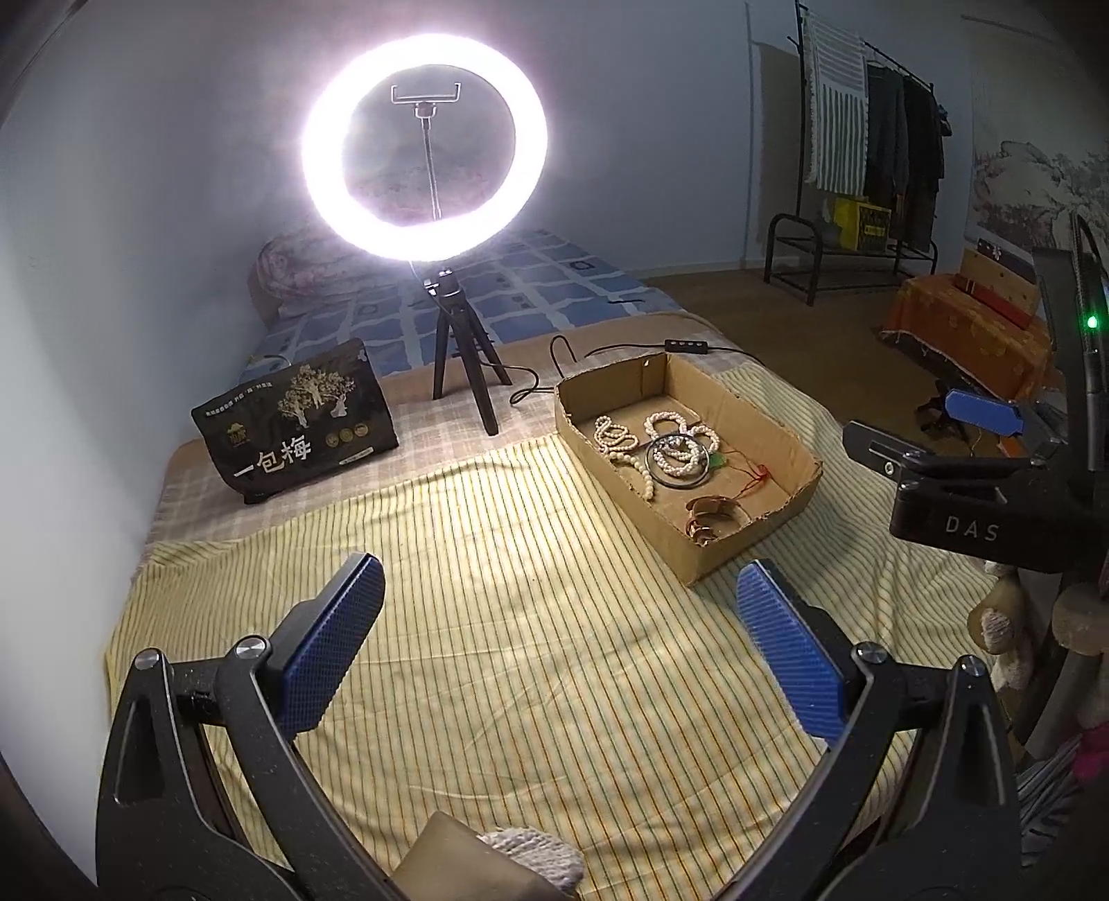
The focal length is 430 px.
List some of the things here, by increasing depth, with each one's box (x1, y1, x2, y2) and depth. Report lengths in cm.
1. ring light: [302, 34, 548, 262]; 28.8 cm
2. striped towel: [107, 365, 993, 901]; 29.8 cm
3. brown bracelet: [685, 495, 746, 546]; 37.8 cm
4. black snack bag: [192, 340, 398, 503]; 44.0 cm
5. white bead bracelet: [652, 433, 701, 478]; 45.6 cm
6. white bead bracelet: [594, 415, 640, 453]; 48.5 cm
7. cardboard box: [556, 353, 822, 585]; 53.1 cm

